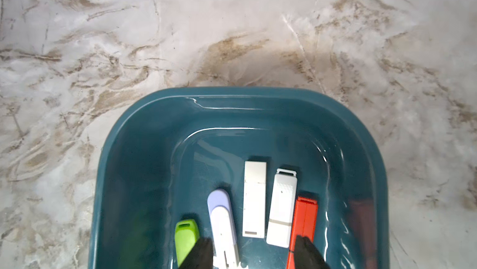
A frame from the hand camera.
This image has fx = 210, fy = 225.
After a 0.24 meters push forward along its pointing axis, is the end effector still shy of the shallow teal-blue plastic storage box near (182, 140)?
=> no
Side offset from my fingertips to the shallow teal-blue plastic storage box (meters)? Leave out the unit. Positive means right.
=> -0.065
